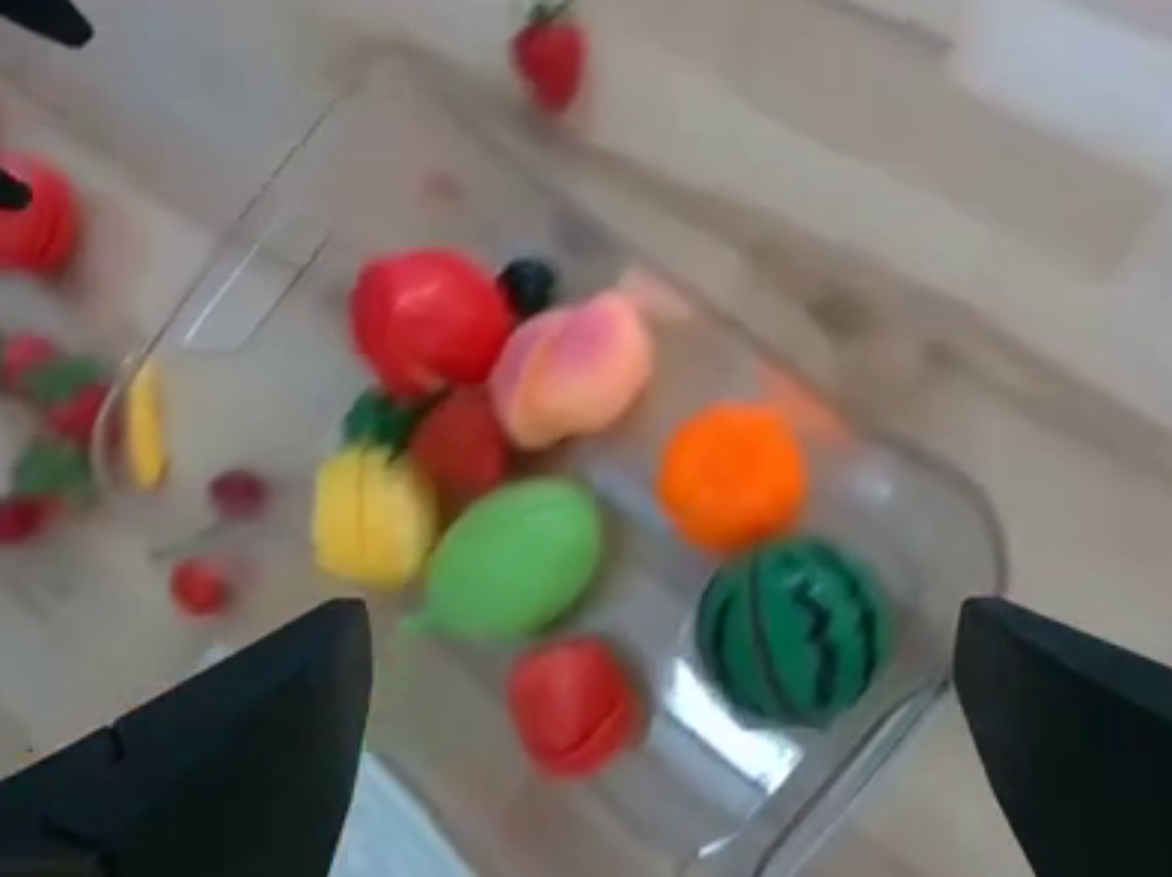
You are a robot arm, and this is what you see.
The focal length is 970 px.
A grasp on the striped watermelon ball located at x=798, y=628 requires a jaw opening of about 0.056 m.
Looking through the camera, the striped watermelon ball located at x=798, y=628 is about 0.290 m away.
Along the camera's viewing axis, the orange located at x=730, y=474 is 0.324 m out.
